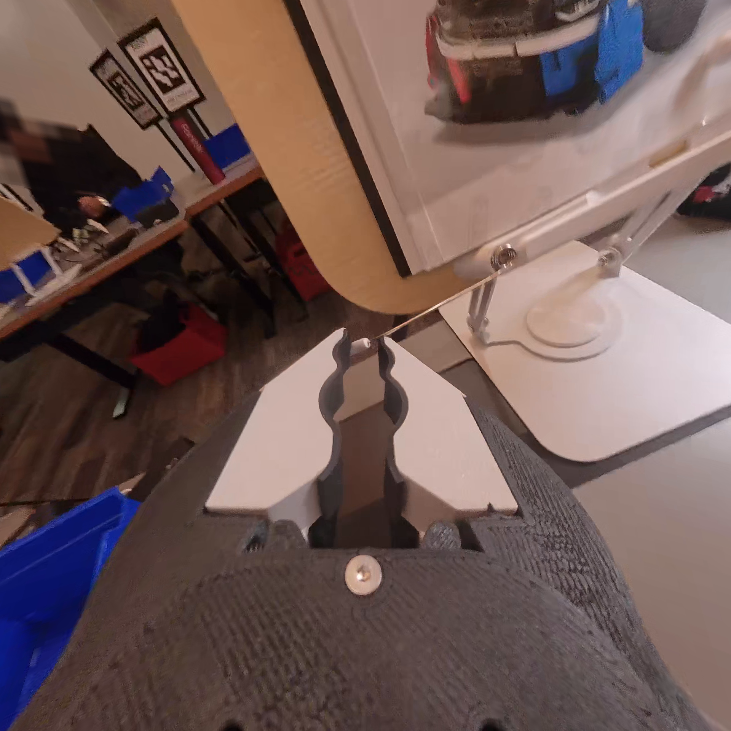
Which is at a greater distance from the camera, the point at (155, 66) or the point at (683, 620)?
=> point at (155, 66)
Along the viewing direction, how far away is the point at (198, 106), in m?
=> 4.51
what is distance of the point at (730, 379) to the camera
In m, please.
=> 0.21
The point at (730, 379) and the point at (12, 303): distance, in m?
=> 2.25
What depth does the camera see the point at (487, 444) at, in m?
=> 0.08
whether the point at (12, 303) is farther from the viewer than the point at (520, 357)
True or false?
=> True.
